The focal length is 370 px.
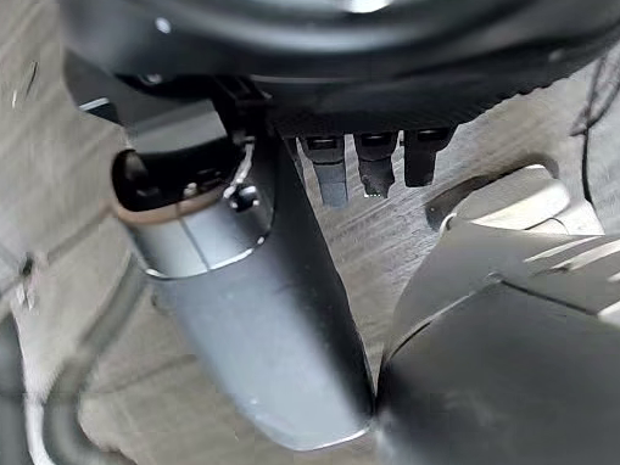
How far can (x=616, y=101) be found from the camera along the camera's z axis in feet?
1.683

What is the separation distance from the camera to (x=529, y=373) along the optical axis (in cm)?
8.1

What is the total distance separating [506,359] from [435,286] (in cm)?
6.0

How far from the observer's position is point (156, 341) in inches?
35.67

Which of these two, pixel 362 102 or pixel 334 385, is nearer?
pixel 362 102

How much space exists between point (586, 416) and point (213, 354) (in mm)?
70

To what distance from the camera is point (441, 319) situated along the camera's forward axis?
4.81 inches

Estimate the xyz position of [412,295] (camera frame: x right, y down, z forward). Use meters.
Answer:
(0.043, 0.027, 0.153)

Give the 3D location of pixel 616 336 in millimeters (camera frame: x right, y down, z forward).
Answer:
(66, 22, 75)

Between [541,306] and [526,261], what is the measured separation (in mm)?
35

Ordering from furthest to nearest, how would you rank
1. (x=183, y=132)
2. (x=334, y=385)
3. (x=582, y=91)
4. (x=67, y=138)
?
(x=67, y=138), (x=582, y=91), (x=334, y=385), (x=183, y=132)

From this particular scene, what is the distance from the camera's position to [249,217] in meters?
0.061

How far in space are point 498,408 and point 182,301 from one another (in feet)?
0.227

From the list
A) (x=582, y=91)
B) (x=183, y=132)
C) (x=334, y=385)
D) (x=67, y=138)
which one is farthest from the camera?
(x=67, y=138)

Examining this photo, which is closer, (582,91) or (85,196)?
(582,91)

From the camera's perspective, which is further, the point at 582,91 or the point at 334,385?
the point at 582,91

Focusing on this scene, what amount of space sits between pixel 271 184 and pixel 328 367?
1.66 inches

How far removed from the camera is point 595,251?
11.8cm

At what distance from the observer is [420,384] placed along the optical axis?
10.2 centimetres

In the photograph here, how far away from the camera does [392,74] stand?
0.172 ft

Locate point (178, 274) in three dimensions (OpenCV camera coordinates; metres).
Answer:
(-0.022, 0.007, 0.063)

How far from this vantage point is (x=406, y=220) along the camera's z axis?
645 millimetres

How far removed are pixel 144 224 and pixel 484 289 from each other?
11.2cm
